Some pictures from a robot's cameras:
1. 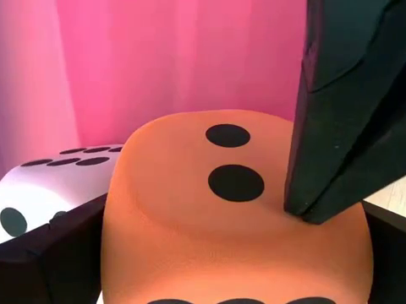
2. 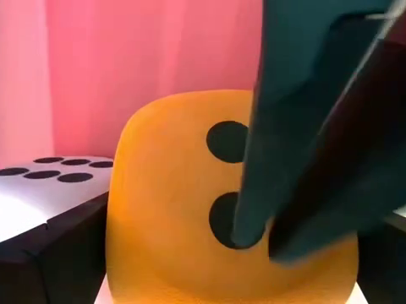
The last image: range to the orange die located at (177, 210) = 7.8 centimeters
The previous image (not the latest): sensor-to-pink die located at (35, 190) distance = 12.5 centimeters
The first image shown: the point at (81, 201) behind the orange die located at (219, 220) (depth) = 4.7 centimeters
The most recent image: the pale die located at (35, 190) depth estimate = 12.7 centimeters
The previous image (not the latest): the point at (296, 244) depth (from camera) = 6.9 centimeters
